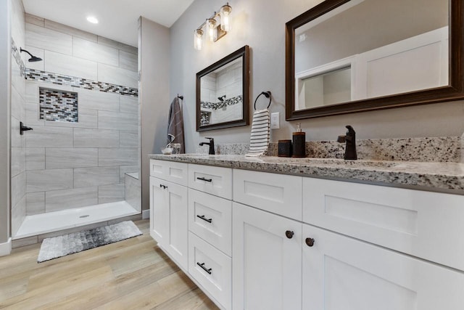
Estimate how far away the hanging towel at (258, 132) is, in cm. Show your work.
Edges: (264, 109), (256, 156)
Real span ≈ 34.8 cm
Apparent span = sqrt((264 - 256)^2 + (156 - 109)^2) = 48 px
Focal length ≈ 200 px
Depth = focal length * real span / apparent span = 200 * 34.8 / 48 = 145.0 cm
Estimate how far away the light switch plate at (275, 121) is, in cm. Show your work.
Edges: (275, 112), (275, 129)
Real span ≈ 12.1 cm
Apparent span = 129 - 112 = 17 px
Depth = focal length * real span / apparent span = 200 * 12.1 / 17 = 142.4 cm
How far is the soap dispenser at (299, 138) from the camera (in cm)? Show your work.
Edges: (298, 122), (298, 157)
Real span ≈ 21.0 cm
Apparent span = 157 - 122 = 35 px
Depth = focal length * real span / apparent span = 200 * 21.0 / 35 = 120.0 cm
